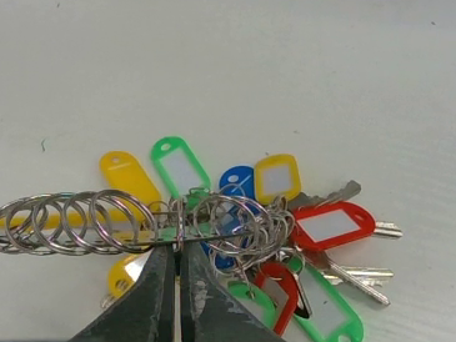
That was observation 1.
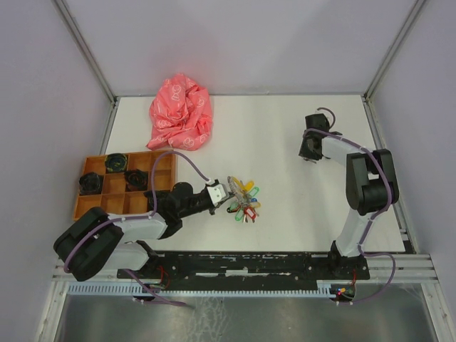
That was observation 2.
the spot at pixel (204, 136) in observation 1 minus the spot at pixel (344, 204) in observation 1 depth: 3.9 cm.
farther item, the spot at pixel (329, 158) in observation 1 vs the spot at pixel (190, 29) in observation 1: The spot at pixel (190, 29) in observation 1.
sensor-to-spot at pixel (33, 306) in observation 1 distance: 23.9 cm.
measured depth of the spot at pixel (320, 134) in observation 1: 26.9 cm.
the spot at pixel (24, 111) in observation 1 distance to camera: 30.7 cm.
